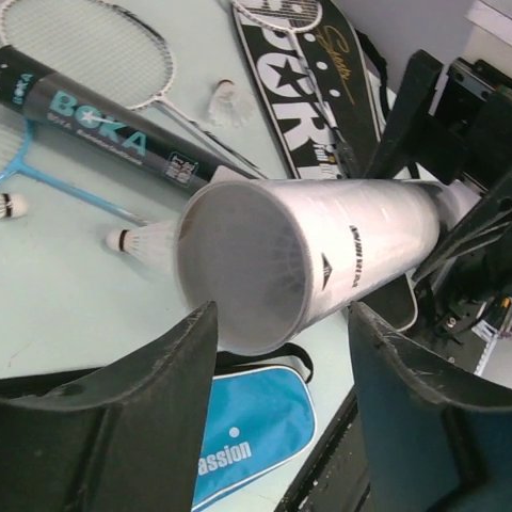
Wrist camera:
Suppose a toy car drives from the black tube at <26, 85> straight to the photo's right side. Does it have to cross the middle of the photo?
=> Yes.
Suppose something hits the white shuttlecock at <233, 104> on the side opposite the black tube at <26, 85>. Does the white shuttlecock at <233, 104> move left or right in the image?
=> Left.
